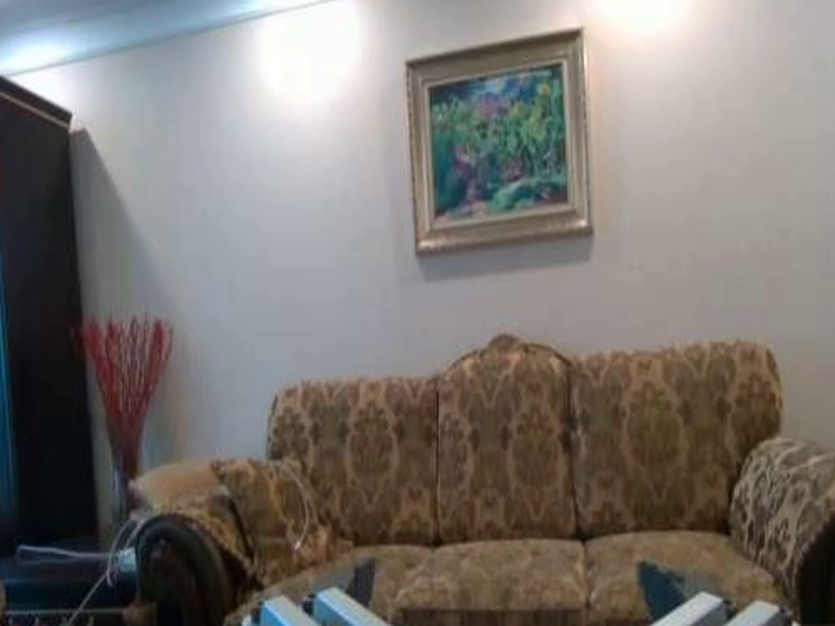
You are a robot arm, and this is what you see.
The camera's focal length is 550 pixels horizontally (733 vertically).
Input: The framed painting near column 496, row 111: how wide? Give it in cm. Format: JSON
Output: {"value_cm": 76.7}
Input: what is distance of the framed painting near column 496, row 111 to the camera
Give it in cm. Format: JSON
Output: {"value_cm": 237.3}
